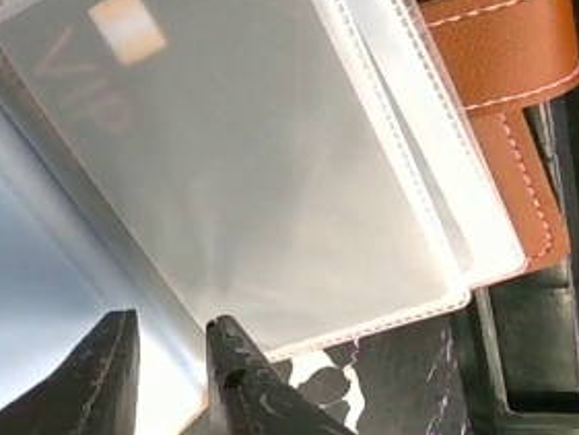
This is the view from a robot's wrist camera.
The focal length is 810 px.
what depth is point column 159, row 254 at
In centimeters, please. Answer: Along the camera's viewing axis, point column 159, row 254 is 13.9 cm out.
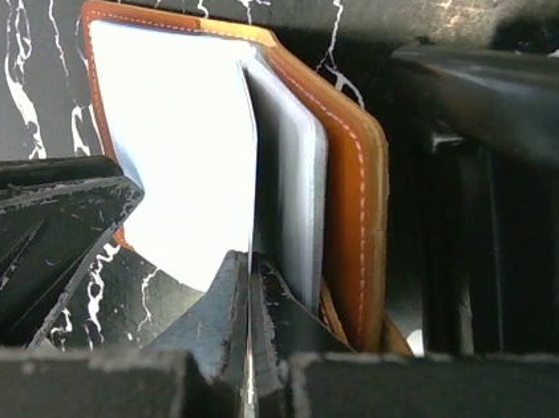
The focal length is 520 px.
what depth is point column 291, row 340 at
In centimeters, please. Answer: Along the camera's viewing axis, point column 291, row 340 is 8.6 cm out.
